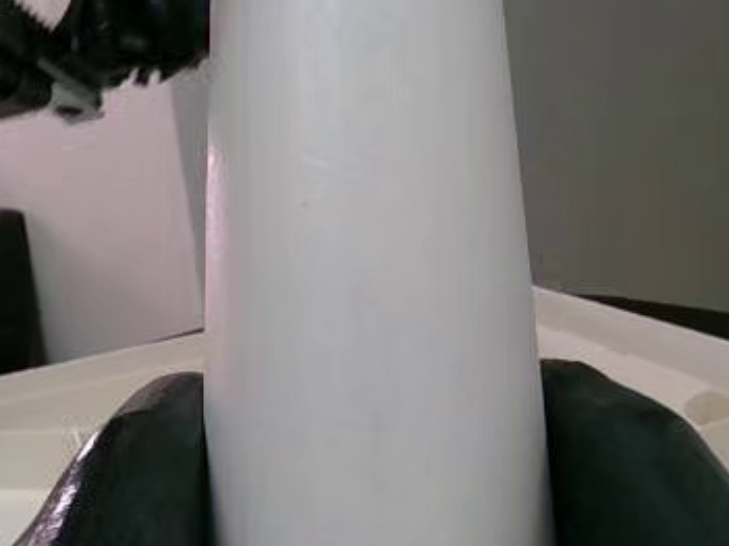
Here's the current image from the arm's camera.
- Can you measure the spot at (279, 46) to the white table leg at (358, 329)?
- That's roughly 2.8 cm.
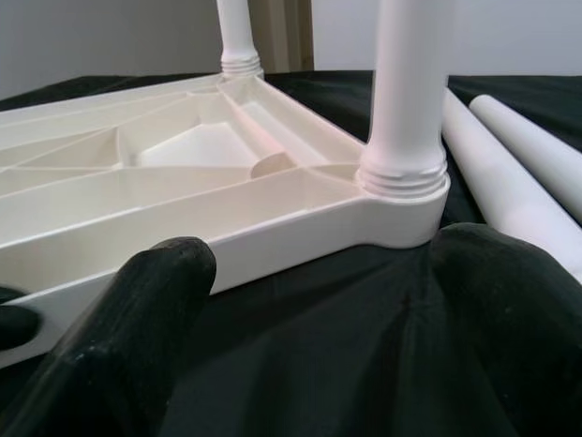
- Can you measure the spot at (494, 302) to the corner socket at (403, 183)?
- That's roughly 11.7 cm.
